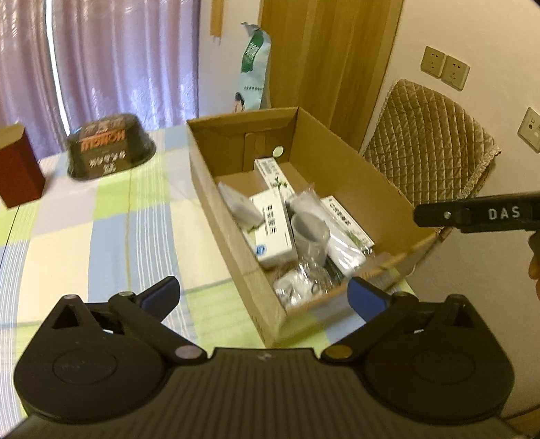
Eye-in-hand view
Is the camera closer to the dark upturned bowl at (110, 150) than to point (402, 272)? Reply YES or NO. NO
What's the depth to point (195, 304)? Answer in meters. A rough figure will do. Looks like 0.30 m.
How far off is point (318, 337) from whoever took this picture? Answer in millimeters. I'd estimate 289 mm.
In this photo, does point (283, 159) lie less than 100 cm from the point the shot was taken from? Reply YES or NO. YES
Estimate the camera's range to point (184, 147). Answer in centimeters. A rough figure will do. The depth is 53 cm.
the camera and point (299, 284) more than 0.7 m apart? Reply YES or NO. NO
